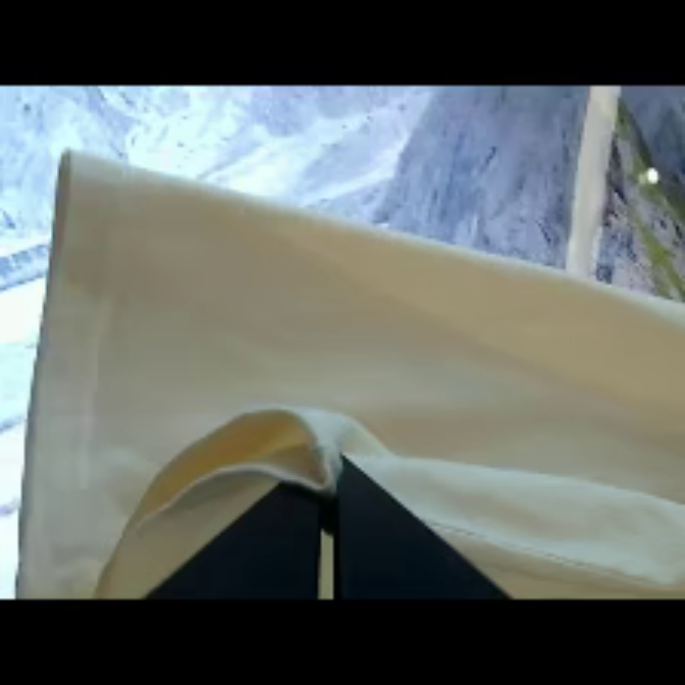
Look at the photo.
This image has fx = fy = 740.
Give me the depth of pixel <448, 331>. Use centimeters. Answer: 28.8 centimeters
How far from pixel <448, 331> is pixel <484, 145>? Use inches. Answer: 6.7 inches
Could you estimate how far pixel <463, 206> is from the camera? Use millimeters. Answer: 404 millimeters
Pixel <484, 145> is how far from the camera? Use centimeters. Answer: 41.2 centimeters
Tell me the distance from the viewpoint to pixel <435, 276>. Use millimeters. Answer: 287 millimeters
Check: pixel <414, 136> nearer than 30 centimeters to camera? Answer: no
